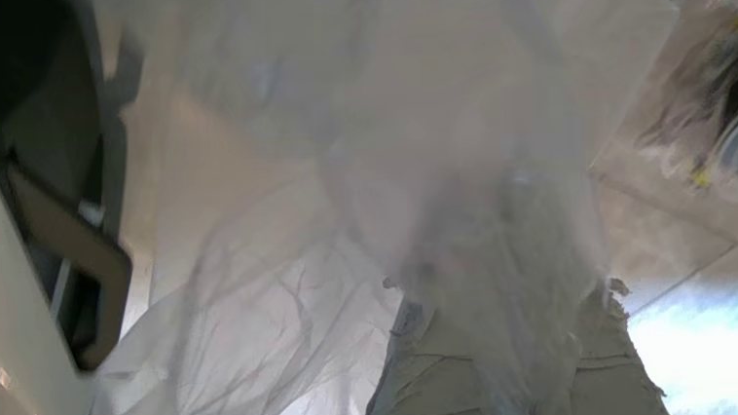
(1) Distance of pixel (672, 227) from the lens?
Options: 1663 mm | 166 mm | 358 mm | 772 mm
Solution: 772 mm
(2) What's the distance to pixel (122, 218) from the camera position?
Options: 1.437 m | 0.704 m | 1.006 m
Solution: 0.704 m
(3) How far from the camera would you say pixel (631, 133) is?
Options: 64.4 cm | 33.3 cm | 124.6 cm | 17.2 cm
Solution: 64.4 cm
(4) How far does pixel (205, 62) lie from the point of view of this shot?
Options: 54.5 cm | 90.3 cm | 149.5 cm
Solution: 54.5 cm
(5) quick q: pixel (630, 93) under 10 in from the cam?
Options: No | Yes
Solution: No
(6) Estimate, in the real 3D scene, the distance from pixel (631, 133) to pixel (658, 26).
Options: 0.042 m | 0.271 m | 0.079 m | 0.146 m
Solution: 0.146 m
